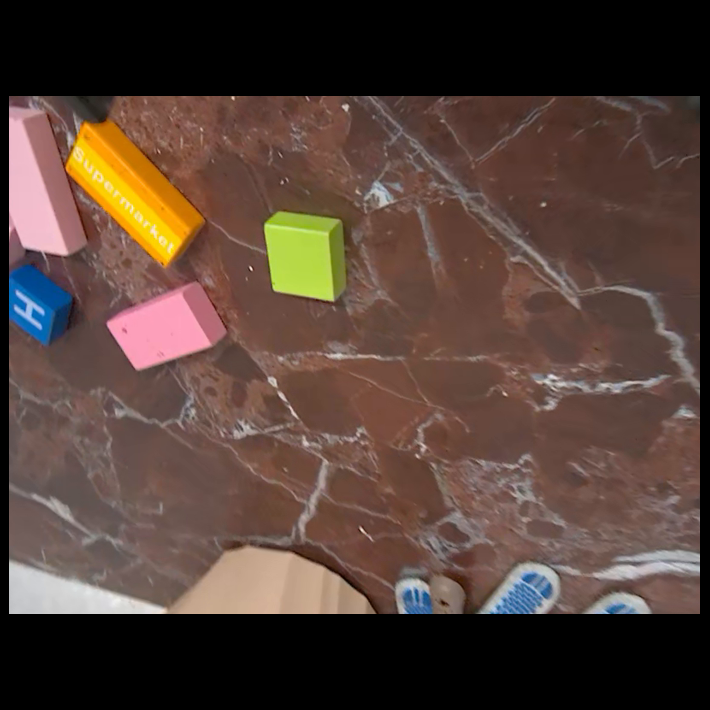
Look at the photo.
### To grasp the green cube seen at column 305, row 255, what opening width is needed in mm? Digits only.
35

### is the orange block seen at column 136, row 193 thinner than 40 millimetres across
yes

